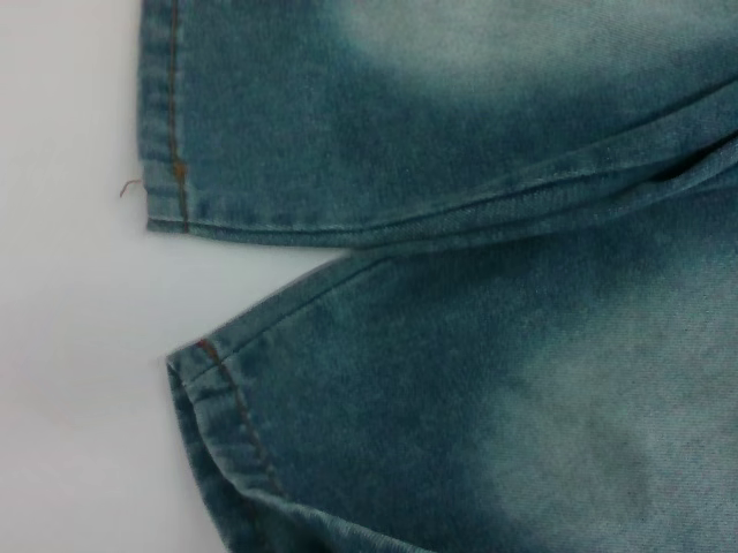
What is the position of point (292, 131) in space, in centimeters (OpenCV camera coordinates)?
(-2.7, -5.7, 26.9)

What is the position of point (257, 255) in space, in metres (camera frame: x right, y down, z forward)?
(-0.040, -0.010, 0.269)

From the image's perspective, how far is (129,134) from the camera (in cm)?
28.2

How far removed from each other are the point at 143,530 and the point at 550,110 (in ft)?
0.701

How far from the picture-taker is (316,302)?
26.3cm

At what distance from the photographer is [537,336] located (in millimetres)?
253

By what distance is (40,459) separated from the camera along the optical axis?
0.873 feet

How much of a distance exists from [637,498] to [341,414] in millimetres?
105

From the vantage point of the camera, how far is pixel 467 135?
0.862ft

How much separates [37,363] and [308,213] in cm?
11.9

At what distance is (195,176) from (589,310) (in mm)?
154

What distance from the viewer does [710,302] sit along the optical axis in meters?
0.249

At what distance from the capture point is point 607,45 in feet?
0.861

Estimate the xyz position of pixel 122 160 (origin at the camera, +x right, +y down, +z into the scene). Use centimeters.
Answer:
(-9.5, -4.7, 28.0)

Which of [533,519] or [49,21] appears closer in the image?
[533,519]

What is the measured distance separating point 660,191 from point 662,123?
0.025 m

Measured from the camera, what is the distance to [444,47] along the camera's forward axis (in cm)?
27.1

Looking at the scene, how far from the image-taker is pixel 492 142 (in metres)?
0.260

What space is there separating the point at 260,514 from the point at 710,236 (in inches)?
7.47
